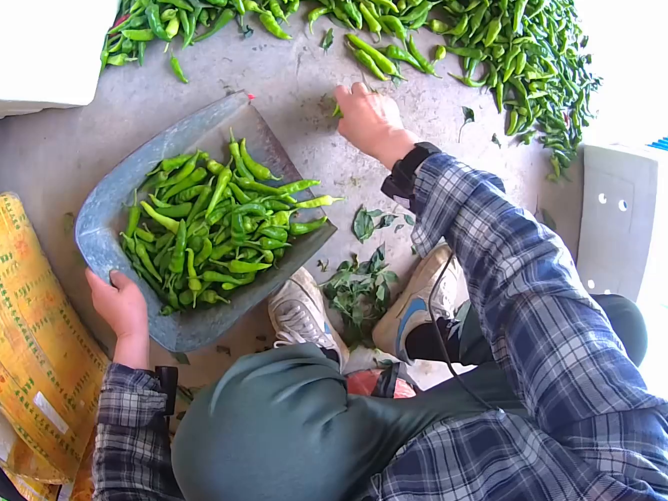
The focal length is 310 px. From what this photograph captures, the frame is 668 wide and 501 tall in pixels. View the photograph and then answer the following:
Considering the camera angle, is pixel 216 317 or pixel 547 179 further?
pixel 547 179

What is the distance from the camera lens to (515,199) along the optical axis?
1.944 feet

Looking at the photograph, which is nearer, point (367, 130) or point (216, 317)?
point (367, 130)

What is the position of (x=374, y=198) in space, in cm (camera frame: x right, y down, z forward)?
(6.8, -8.8, 51.1)

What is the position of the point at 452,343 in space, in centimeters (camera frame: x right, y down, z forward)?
(19.3, 14.9, 45.6)

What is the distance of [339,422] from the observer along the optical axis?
7.50 inches

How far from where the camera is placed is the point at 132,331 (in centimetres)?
31.7

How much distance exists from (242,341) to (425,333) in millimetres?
341

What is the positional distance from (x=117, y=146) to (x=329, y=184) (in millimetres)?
364

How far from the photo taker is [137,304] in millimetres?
333

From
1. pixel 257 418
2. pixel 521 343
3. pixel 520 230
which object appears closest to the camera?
pixel 257 418

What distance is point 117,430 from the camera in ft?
0.739

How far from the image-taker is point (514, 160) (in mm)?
557

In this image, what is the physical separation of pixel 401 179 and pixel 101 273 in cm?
41.8

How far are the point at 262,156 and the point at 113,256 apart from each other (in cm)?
28.4

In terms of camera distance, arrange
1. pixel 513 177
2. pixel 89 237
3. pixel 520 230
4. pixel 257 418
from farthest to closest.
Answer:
pixel 513 177, pixel 89 237, pixel 520 230, pixel 257 418

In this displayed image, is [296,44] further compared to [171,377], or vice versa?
[296,44]

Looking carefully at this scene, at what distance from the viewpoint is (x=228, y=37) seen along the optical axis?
375mm

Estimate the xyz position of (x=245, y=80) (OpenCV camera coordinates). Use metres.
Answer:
(-0.133, -0.263, 0.407)

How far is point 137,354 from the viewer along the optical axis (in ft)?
1.007

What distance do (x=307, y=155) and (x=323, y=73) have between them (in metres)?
0.139

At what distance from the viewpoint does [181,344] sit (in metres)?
0.408

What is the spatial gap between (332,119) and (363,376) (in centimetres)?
50.9
